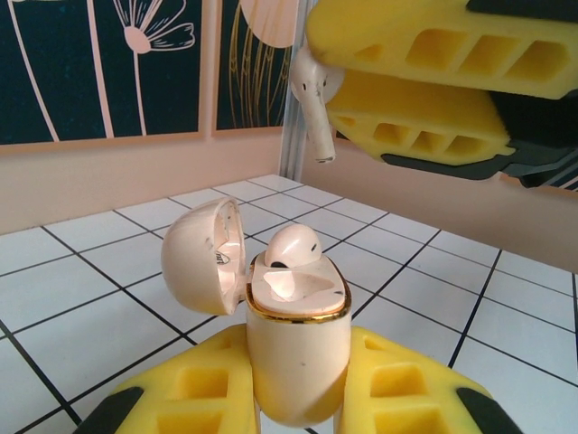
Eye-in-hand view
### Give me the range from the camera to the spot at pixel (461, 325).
15.2 in

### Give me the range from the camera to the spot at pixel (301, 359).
2.6 in

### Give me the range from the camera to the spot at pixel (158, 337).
12.4 in

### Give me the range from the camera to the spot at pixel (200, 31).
22.8 in

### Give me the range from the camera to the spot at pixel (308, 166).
33.9 in

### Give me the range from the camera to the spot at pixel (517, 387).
12.2 in

